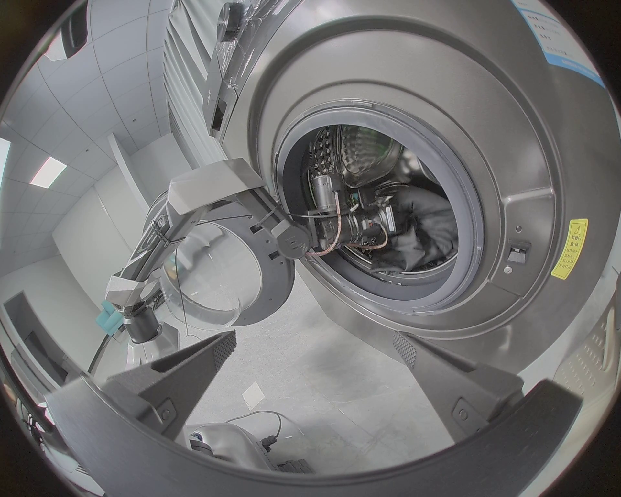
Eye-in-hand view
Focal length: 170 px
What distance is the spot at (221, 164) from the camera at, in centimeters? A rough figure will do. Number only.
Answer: 22
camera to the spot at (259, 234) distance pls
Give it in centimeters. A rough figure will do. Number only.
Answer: 37
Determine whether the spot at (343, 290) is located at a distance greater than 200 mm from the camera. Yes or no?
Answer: Yes
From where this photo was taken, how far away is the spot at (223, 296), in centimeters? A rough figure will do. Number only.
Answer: 45
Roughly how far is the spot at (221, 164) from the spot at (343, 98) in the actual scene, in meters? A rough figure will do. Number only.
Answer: 0.19
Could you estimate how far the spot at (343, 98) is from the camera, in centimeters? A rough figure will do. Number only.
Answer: 12
